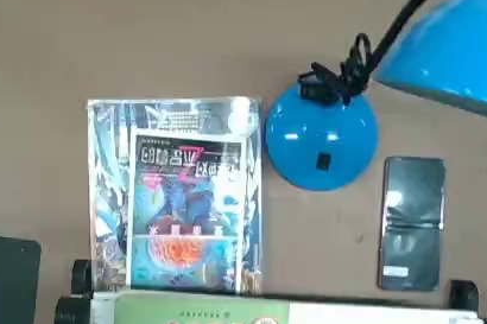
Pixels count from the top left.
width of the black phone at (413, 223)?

77 millimeters.

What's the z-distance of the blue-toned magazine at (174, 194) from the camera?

549 millimeters.

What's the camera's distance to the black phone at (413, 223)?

574 millimeters.

